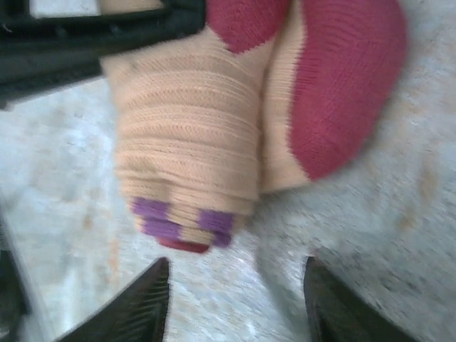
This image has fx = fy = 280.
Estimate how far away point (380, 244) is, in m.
0.087
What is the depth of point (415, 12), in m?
0.088
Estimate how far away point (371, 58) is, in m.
0.079
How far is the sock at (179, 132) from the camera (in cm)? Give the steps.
Physical size ≈ 7.2 cm
Endpoints: (162, 243), (195, 36)
Apparent size = √((195 - 162)² + (243 - 36)²) = 210 px
Distance from the camera = focal length · physical size / apparent size = 280 · 7.2 / 210 = 9.6 cm
